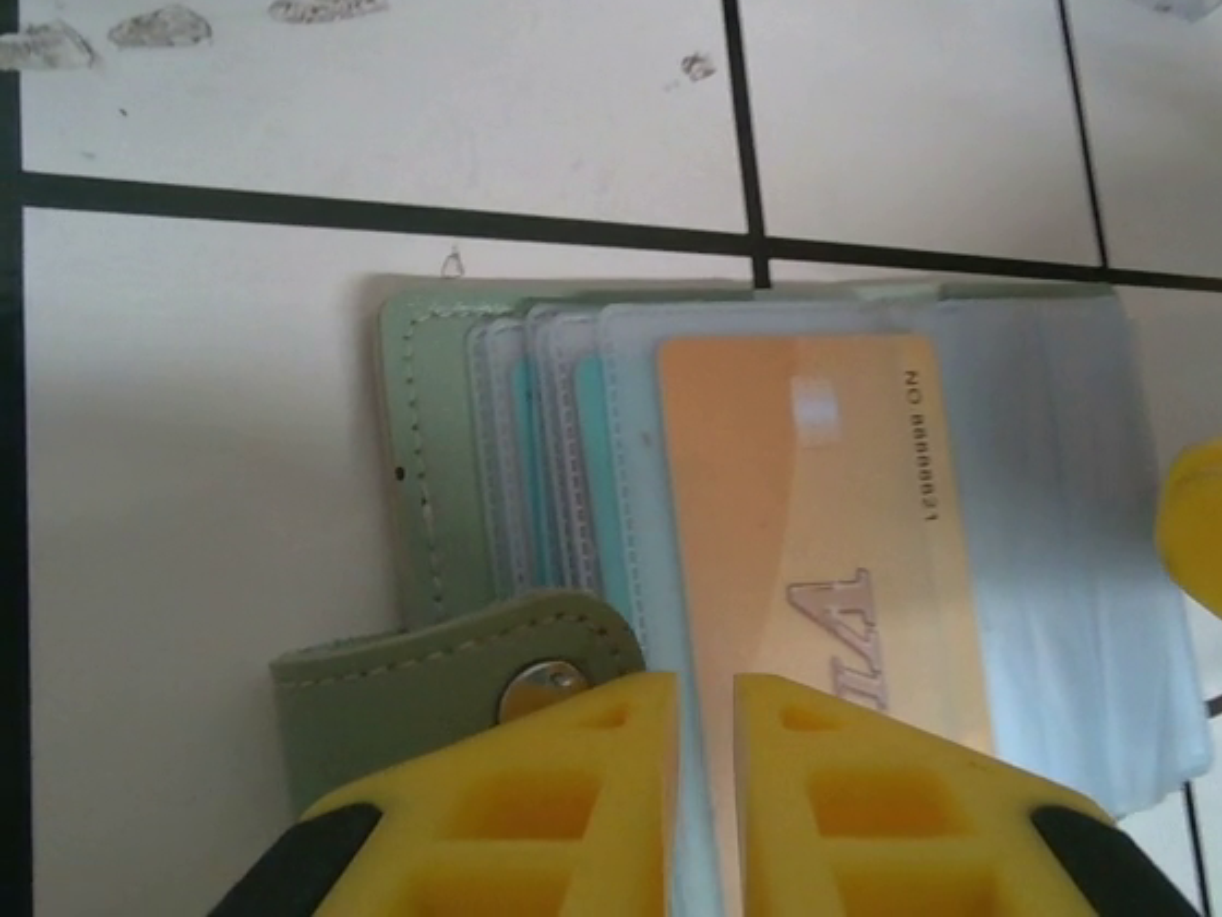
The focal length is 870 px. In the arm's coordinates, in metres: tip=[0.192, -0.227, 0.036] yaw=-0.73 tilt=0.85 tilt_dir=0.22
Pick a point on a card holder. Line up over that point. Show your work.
Card holder: pixel (448, 461)
Spot straight below the gripper: (589, 684)
Gap right in the picture ≈ -0.023 m
Gap up in the picture ≈ 0.028 m
Picture right, in the arm's axes = (cos(yaw), sin(yaw)) = (cos(-0.73), sin(-0.73)) = (0.745, -0.667)
Picture up, in the arm's axes = (-sin(yaw), cos(yaw)) = (0.667, 0.745)
Move = gap right · picture right + gap up · picture up = -0.023 · (0.745, -0.667) + 0.028 · (0.667, 0.745) = (0.002, 0.036) m
Goal = tip + move = (0.192, -0.227) + (0.002, 0.036) = (0.194, -0.191) m
Distance to move = √(0.002² + 0.036²) = 0.036 m
Lined up already (within 0.02 m)? 0.036 ≥ 0.02, so no
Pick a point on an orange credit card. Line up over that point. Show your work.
Orange credit card: pixel (819, 527)
Spot straight below the gripper: (589, 684)
Gap right in the picture ≈ 0.030 m
Gap up in the picture ≈ 0.022 m
Picture right, in the arm's axes = (cos(yaw), sin(yaw)) = (cos(-0.73), sin(-0.73)) = (0.745, -0.667)
Picture up, in the arm's axes = (-sin(yaw), cos(yaw)) = (0.667, 0.745)
Move = gap right · picture right + gap up · picture up = 0.030 · (0.745, -0.667) + 0.022 · (0.667, 0.745) = (0.037, -0.004) m
Goal = tip + move = (0.192, -0.227) + (0.037, -0.004) = (0.229, -0.231) m
Distance to move = √(0.037² + (-0.004)²) = 0.037 m
Lined up already (within 0.02 m)? 0.037 ≥ 0.02, so no
